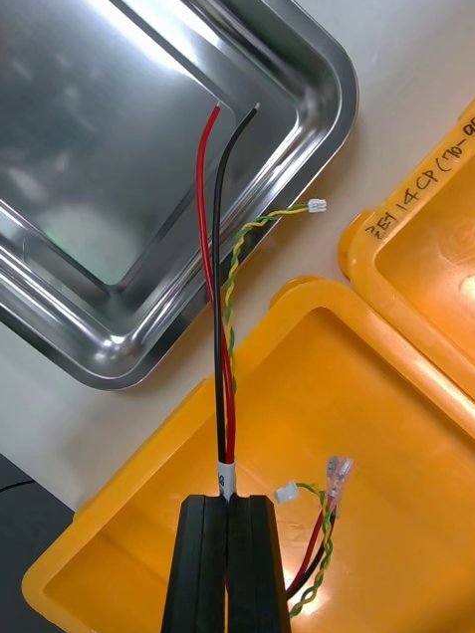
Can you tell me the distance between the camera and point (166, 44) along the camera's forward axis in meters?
0.238

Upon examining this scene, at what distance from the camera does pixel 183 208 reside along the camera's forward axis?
0.262 metres

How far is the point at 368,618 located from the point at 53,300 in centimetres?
36.7

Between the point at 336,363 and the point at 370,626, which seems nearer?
the point at 336,363

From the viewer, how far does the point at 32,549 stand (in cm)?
84.0

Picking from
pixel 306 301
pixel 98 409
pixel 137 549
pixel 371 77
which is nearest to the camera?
pixel 306 301

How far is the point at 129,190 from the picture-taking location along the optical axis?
0.261 m

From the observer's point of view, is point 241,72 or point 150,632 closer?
point 241,72

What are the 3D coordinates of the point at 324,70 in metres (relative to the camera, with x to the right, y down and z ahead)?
(0.048, -0.135, 0.215)

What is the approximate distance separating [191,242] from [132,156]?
6.7 centimetres

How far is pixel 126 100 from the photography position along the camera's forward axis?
0.811 feet

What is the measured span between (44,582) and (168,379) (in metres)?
0.160

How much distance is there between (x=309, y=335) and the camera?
0.276 metres

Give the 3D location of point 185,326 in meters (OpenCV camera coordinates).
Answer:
(-0.033, 0.007, 0.252)

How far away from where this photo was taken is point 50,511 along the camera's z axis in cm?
81.1

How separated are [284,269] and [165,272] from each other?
0.269 feet

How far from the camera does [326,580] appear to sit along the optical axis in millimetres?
325

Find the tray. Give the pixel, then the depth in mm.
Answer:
[342,93], 213 mm
